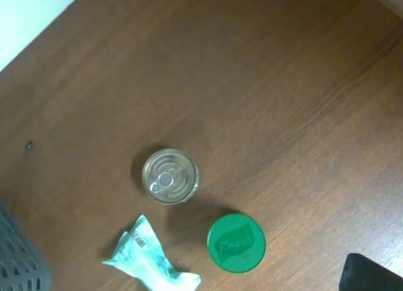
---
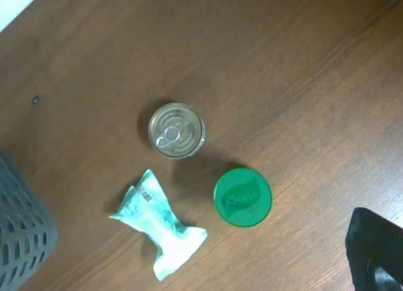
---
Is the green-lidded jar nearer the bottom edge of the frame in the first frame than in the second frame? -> Yes.
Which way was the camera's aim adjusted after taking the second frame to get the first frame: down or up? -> Up.
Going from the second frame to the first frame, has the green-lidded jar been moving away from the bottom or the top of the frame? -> The top.
